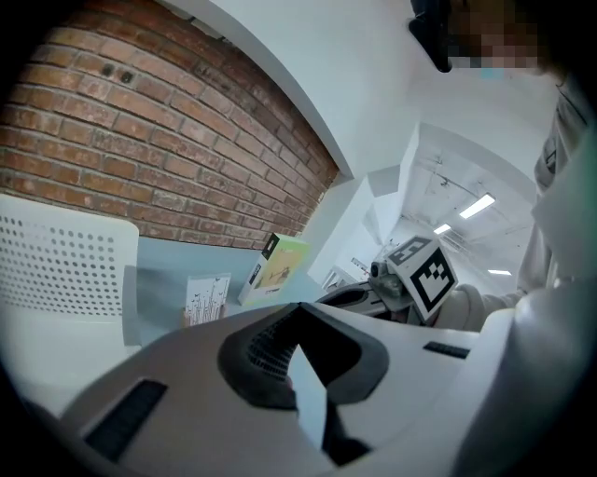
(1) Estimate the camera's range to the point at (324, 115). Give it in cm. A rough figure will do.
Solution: 43
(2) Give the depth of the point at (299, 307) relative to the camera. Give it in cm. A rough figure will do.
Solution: 10
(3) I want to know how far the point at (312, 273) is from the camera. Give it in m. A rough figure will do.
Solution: 0.99
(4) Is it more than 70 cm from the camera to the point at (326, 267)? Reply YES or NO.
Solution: YES
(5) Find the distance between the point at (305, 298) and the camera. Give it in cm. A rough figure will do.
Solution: 59
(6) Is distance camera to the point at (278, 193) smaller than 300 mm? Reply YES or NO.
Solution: NO
